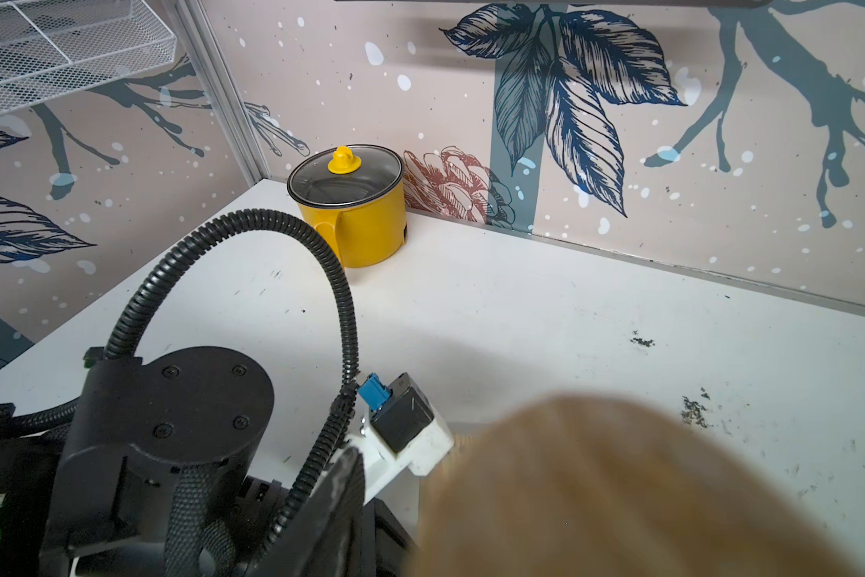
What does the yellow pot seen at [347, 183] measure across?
15.0cm
